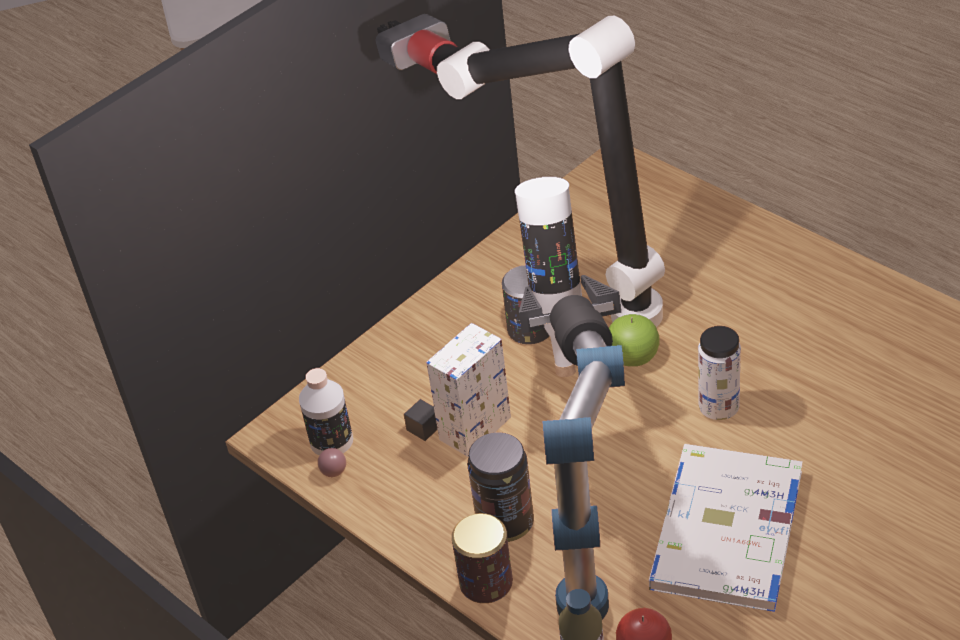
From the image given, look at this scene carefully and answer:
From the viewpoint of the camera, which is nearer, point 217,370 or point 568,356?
point 568,356

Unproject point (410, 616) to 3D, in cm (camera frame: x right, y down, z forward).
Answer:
(-13.6, 57.9, 315.4)

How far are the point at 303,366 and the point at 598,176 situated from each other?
64.2 cm

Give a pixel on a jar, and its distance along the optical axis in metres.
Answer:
[501,482], 2.180 metres

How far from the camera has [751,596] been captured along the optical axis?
2142 millimetres

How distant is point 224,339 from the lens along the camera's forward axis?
2765 mm

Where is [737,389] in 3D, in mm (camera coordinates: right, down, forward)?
(377, 102, 2365)

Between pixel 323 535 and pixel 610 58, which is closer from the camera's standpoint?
pixel 610 58

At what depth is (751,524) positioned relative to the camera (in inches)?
87.68

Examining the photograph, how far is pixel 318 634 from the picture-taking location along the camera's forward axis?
10.316 feet

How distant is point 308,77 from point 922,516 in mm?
1186

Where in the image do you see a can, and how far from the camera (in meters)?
(482, 558), 2.128 meters

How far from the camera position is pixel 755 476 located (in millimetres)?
2287

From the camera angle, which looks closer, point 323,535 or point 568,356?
point 568,356

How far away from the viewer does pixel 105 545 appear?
192.3cm

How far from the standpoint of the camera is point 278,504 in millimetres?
3087

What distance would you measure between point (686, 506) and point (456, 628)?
3.230ft

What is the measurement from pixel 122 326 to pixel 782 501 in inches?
42.07

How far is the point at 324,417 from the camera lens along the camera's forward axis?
7.743 feet
